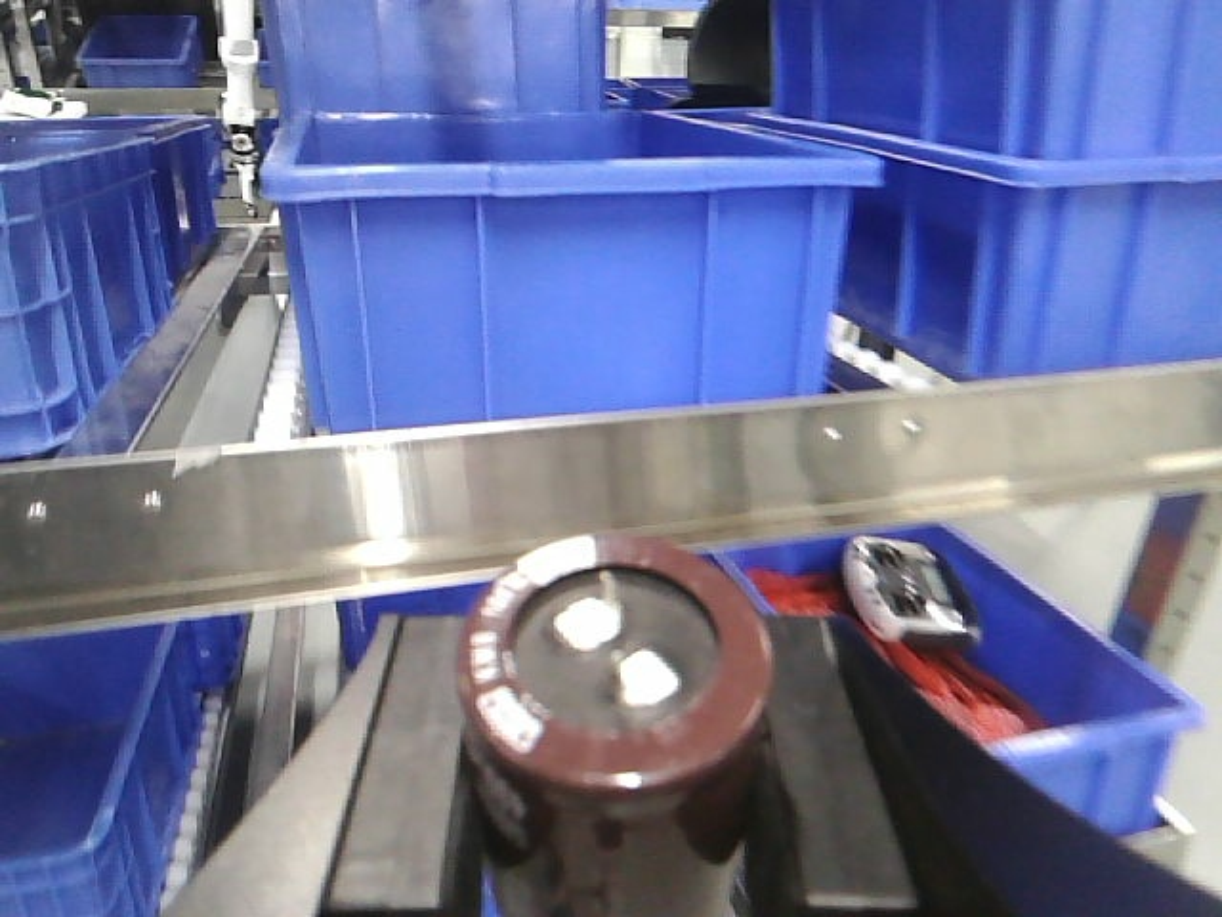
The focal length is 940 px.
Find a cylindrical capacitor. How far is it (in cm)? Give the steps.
Pixel: (617, 658)
Opposite edges: (468, 725), (760, 725)
Size in pixels = 760 - 468 = 292 px
Real size ≈ 2.6 cm
Distance from the camera = focal length * real size / size in pixels = 940 * 2.6 / 292 = 8.4 cm
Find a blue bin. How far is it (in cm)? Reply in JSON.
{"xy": [489, 268], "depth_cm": 52.7}
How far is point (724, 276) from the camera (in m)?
0.60
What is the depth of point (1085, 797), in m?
1.12
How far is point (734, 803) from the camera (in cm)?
8.5
